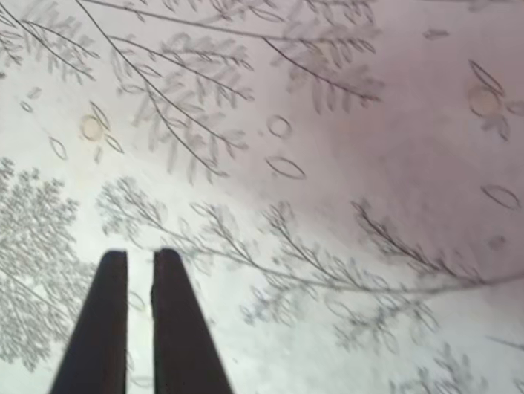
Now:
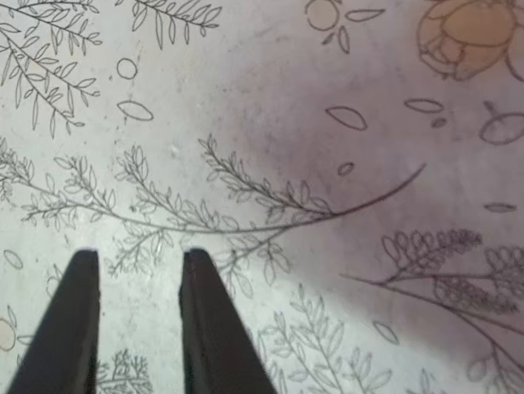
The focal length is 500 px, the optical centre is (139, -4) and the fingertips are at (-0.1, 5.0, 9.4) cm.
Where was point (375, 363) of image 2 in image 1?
out of view
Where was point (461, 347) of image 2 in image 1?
out of view
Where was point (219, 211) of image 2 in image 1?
[368, 270]
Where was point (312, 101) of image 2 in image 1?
[469, 179]
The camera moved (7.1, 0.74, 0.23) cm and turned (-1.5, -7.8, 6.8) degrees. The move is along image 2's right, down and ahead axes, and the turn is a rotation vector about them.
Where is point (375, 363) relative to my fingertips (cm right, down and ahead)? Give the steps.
In image 1: out of view, so can't triangulate
Depth: about 11.3 cm
Right of the camera: about 5.3 cm
Down from the camera: about 7.8 cm
From the fingertips = (right, down, depth) - fingertips = (5.3, 7.8, 11.3) - (-0.1, 5.0, 9.4) = (5.4, 2.8, 1.9) cm
Between the fingers? no
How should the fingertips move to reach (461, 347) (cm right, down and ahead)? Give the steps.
In image 1: out of view, so can't triangulate
Depth: about 10.7 cm
Right of the camera: about 6.9 cm
Down from the camera: about 7.0 cm
From the fingertips = (right, down, depth) - fingertips = (6.9, 7.0, 10.7) - (-0.1, 5.0, 9.4) = (7.0, 2.0, 1.3) cm
Between the fingers? no
